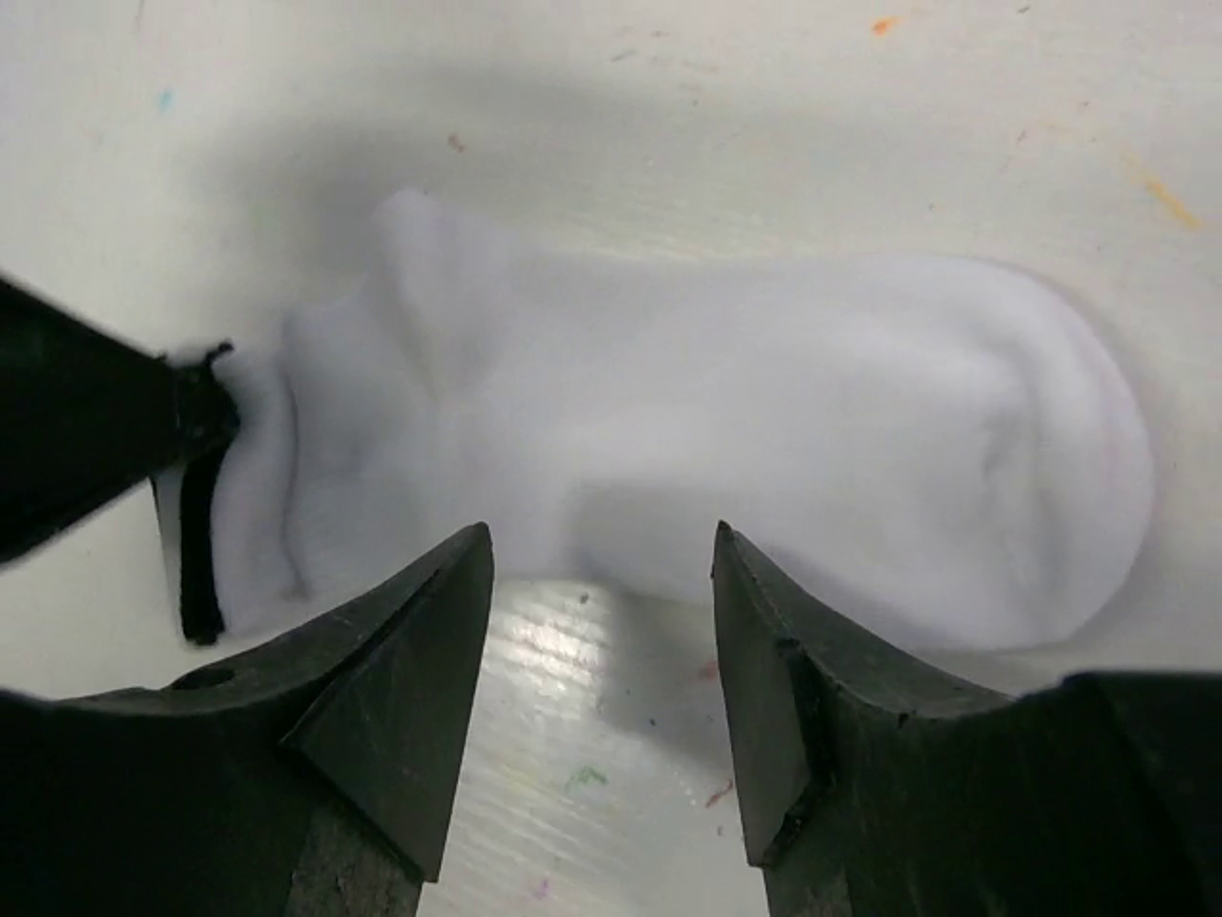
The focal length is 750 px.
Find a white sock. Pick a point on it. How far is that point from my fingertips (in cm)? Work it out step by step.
Where the fingertips would meet: pixel (599, 548), depth ≈ 14.9 cm
White sock: pixel (913, 428), depth ≈ 16.1 cm
Ahead = object depth − fingertip depth = 16.1 − 14.9 = 1.2 cm
Right of the fingertips ≈ 6.7 cm
Down from the fingertips ≈ -2.4 cm
Straight-line distance = √(ahead² + right² + down²) = √(1.2² + 6.7² + (-2.4)²) = 7.2 cm
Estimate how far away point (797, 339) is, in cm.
16.9
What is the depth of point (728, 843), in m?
0.168
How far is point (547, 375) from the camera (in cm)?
18.6
